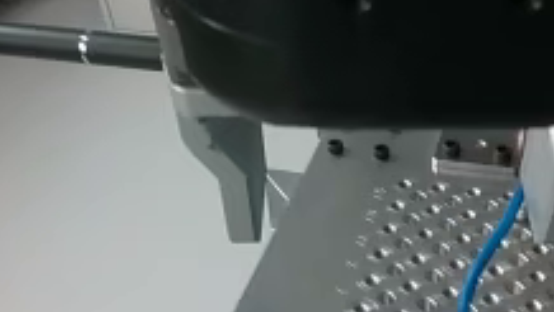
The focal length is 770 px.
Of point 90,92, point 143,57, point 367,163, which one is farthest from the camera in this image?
point 90,92

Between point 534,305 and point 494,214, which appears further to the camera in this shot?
point 494,214

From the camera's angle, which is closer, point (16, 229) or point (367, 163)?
point (367, 163)

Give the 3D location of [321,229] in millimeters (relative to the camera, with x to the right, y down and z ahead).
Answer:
(25, 41, 425)

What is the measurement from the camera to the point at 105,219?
1546 millimetres

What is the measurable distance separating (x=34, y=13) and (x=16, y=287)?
40.84 inches

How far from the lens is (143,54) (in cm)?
67.7

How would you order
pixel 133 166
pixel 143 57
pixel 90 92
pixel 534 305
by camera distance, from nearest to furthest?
pixel 534 305 → pixel 143 57 → pixel 133 166 → pixel 90 92

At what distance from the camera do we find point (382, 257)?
1.316 ft

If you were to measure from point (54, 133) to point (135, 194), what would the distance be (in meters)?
0.319

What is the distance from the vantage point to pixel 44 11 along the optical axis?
224.0cm

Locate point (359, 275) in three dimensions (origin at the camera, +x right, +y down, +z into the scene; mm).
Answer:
(42, 61, 393)

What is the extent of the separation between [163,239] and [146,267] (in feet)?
0.237

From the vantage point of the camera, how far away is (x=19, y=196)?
5.367ft

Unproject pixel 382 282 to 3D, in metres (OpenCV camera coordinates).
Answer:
(0.053, 0.064, 0.386)

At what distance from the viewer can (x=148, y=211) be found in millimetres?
1548

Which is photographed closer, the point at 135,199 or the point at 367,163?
the point at 367,163

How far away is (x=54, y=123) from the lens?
1.824 metres

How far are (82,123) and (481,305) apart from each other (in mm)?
1549

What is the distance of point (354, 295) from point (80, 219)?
125.0 cm

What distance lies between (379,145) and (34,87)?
1.634 meters

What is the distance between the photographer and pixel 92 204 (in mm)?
1588

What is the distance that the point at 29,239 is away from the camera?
1.525 metres
